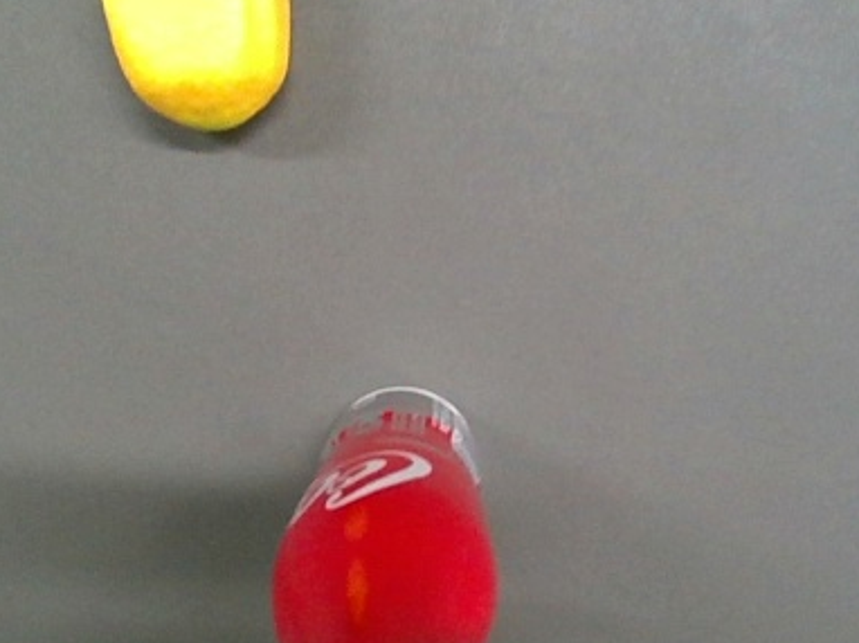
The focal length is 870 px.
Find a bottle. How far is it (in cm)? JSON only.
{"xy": [378, 617], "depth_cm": 15.1}
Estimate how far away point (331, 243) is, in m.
0.287
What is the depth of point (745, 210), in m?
0.289
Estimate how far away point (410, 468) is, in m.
0.196
